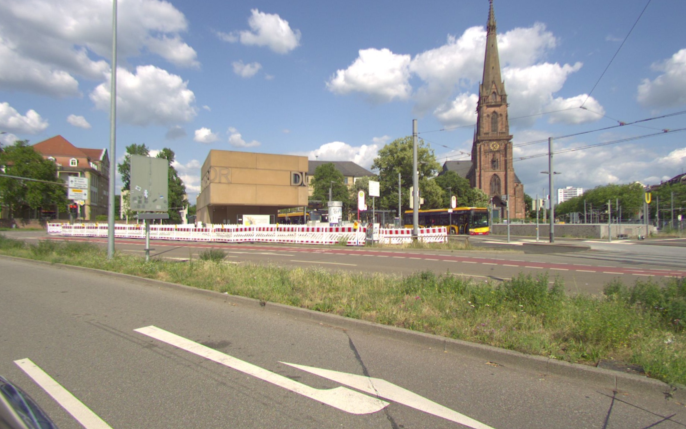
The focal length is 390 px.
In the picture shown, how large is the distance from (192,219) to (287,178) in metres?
29.3

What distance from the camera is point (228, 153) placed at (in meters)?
34.7

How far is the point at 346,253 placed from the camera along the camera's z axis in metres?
17.3

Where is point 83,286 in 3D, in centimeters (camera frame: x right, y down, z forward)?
(-573, 154, 846)

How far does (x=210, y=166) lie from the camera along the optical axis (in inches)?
1340

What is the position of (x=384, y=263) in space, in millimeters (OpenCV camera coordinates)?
(1412, 1646, 13594)

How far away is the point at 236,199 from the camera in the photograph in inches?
1374

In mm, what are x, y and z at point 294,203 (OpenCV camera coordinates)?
(-4641, -1002, 37096)

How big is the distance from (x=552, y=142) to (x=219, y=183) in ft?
87.1

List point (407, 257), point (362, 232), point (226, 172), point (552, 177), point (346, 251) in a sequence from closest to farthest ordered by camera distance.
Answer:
point (407, 257) < point (346, 251) < point (362, 232) < point (552, 177) < point (226, 172)

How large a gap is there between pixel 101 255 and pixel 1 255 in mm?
6341

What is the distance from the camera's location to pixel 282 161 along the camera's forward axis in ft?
120

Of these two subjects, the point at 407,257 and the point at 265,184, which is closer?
the point at 407,257

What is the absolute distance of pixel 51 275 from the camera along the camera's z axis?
1025 centimetres

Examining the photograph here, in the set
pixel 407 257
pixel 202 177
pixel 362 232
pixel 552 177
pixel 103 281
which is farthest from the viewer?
pixel 202 177

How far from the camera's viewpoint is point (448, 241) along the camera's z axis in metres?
22.1

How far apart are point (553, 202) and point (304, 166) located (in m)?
21.3

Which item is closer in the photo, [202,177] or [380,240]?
[380,240]

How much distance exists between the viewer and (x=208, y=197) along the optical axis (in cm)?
3485

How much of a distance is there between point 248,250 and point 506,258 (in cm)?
1236

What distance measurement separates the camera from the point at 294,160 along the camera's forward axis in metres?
37.2

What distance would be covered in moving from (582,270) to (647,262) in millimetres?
5105

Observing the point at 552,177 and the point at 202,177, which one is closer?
the point at 552,177
